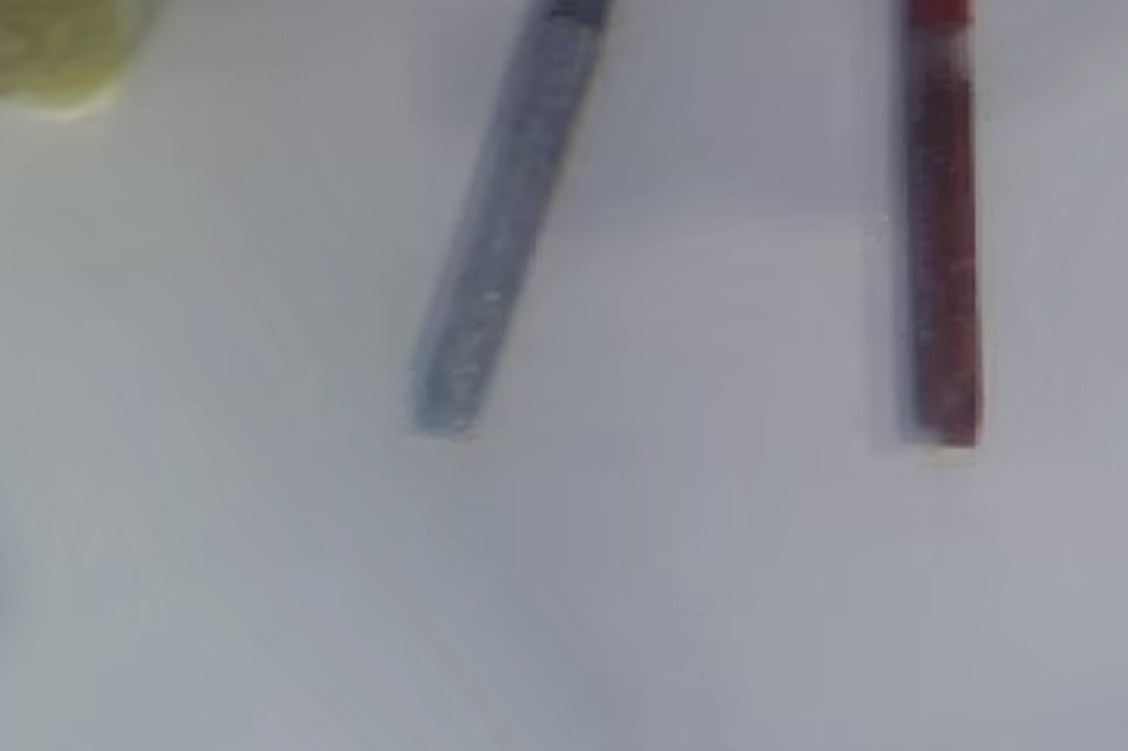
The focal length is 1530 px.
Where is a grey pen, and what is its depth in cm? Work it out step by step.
Pixel: (549, 76)
Edge pixels: (488, 147), (559, 171)
Span in the image = √((559 − 488)² + (171 − 147)²) = 75 px
Physical span ≈ 1.7 cm
Depth = focal length × physical span ÷ span in the image = 1530 × 1.7 ÷ 75 = 34.7 cm
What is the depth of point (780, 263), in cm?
35.7
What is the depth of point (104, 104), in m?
0.338
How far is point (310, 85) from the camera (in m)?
0.345
